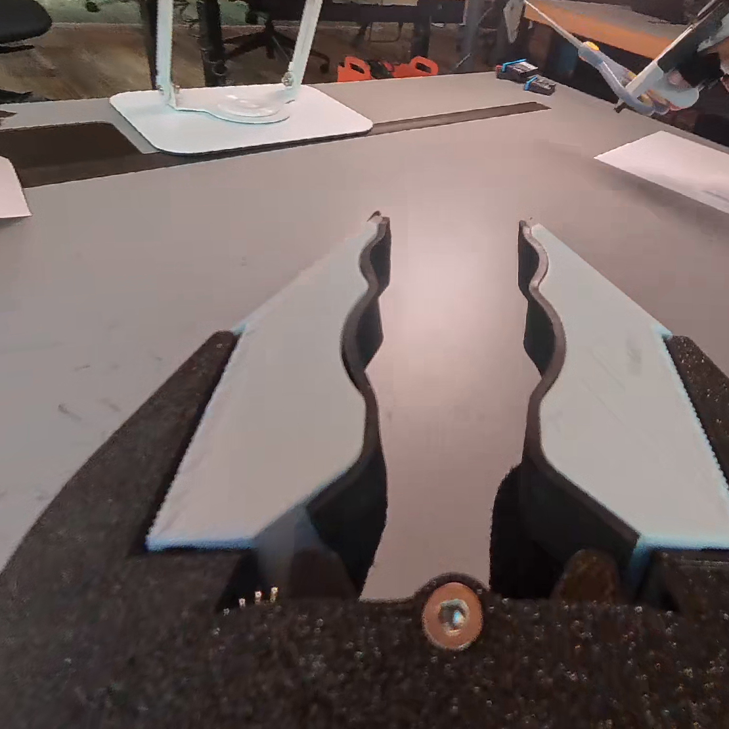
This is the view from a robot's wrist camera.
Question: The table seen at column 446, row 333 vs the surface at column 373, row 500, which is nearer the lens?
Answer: the surface at column 373, row 500

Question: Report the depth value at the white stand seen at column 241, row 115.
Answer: 20.9 inches

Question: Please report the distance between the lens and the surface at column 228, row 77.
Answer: 110.8 inches

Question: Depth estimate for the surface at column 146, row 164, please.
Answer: 17.9 inches

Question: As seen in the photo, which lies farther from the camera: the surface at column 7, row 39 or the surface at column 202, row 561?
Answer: the surface at column 7, row 39

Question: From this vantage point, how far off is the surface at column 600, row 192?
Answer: 19.3 inches

